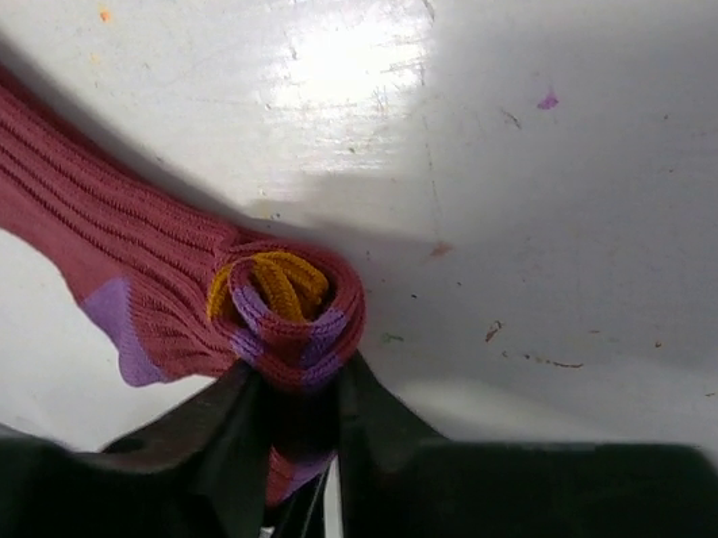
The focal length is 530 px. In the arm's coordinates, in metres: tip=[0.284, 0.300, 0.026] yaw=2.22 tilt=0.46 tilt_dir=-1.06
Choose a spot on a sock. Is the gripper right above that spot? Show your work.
Sock: pixel (192, 292)
Going straight down, the gripper lands at: (328, 312)
Offset right in the image ≈ -0.041 m
Offset up in the image ≈ 0.001 m
Image right, in the arm's axes = (cos(yaw), sin(yaw)) = (cos(2.22), sin(2.22)) = (-0.605, 0.797)
Image up, in the arm's axes = (-sin(yaw), cos(yaw)) = (-0.797, -0.605)
Move = offset right * image right + offset up * image up = -0.041 * (-0.605, 0.797) + 0.001 * (-0.797, -0.605) = (0.024, -0.033) m
Goal = tip + move = (0.284, 0.300) + (0.024, -0.033) = (0.308, 0.267) m
Distance to move = sqrt(0.024^2 + (-0.033)^2) = 0.041 m
Lined up (within 0.02 m)? 0.041 >= 0.02, so no
